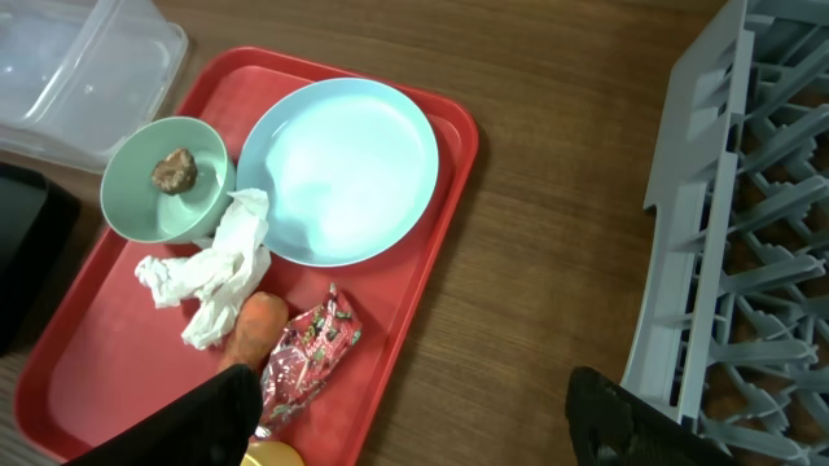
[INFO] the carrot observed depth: 0.33 m.
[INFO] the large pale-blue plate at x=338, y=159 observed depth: 0.40 m.
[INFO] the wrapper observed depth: 0.34 m.
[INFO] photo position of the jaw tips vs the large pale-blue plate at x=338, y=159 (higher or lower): Lower.
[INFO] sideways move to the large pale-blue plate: 0.07 m left.
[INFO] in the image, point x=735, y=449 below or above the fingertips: Below.
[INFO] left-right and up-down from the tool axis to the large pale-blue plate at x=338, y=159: 0.07 m left / 0.03 m down.
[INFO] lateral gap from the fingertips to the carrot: 0.12 m left.
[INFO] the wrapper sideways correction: 0.07 m left.
